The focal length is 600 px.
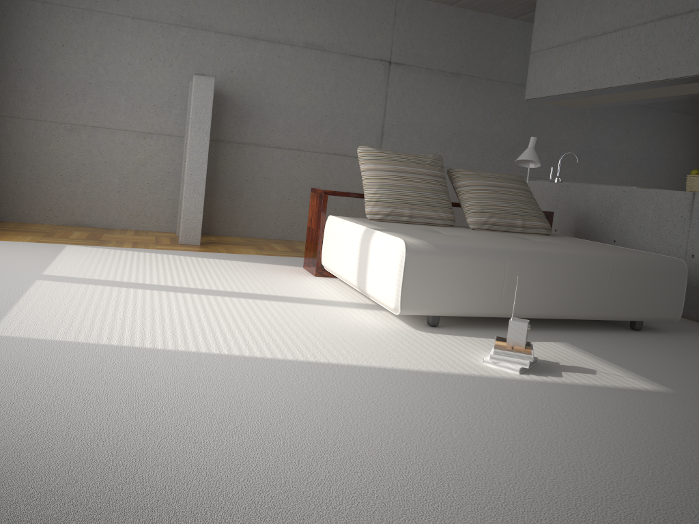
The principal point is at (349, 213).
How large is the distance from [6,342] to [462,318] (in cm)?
261

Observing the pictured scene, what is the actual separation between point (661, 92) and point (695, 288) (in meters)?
2.05

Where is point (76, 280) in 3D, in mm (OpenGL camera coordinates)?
(-1766, -429, -3898)

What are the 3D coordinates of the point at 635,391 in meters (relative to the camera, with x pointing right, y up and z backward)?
(1.32, -0.82, -2.80)

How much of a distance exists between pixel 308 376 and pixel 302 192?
16.1 ft

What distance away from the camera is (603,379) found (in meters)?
2.92

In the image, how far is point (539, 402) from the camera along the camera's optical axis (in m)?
2.50

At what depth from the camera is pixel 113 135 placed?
6.59 meters

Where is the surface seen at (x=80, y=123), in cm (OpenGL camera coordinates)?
(-289, 97, -647)

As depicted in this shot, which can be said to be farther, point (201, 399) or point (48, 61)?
point (48, 61)

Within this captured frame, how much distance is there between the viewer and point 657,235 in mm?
5166

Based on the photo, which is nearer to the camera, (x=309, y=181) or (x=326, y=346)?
(x=326, y=346)

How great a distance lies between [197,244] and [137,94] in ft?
6.23

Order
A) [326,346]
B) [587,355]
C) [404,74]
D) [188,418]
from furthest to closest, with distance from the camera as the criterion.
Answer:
[404,74] → [587,355] → [326,346] → [188,418]

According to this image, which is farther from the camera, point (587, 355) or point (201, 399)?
point (587, 355)

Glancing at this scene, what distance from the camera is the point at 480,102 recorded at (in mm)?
7971

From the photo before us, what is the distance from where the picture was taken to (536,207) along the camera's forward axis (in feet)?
17.0

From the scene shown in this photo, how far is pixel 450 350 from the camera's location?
3160 mm

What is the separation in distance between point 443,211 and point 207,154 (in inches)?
98.3

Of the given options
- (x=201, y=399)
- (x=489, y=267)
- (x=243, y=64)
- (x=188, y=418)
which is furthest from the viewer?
(x=243, y=64)

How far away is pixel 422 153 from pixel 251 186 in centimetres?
225

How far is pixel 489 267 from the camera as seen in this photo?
3619mm

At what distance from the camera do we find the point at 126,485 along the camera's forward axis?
1.56 metres
